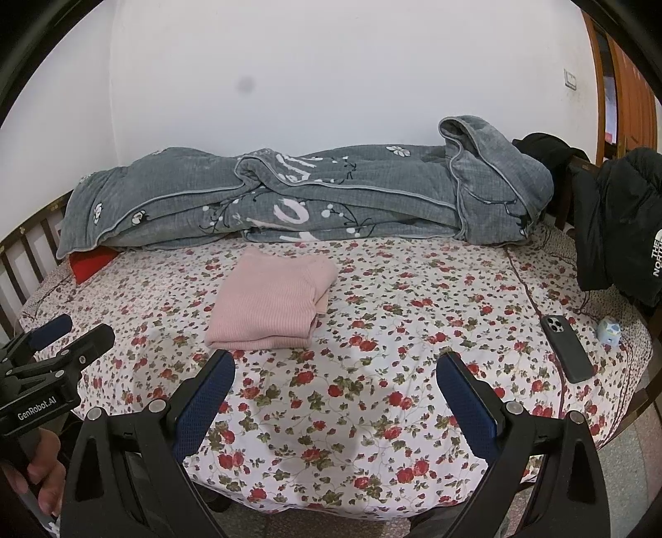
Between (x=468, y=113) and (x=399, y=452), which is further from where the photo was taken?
(x=468, y=113)

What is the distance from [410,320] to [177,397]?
0.36 metres

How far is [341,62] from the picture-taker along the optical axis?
65.8cm

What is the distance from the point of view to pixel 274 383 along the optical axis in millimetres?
317

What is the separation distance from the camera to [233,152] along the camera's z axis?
0.87m

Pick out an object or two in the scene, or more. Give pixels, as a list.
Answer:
- black jacket (621, 224)
- dark phone (567, 348)

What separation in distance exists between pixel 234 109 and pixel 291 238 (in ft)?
2.03

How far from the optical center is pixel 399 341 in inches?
13.98

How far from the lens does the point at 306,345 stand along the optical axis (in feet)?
1.21

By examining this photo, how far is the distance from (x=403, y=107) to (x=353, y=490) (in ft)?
3.41

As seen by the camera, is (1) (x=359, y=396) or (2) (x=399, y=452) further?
(1) (x=359, y=396)

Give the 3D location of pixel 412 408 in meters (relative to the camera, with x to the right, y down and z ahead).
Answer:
(0.093, 0.154, 0.275)

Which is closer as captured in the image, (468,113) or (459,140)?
(459,140)

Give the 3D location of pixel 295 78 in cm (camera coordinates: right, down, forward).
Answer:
(-14.8, -73.8, 70.0)

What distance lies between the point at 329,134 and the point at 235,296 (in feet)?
2.35

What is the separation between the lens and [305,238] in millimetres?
669

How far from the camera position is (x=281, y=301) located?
1.239ft

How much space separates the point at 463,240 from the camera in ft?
2.09
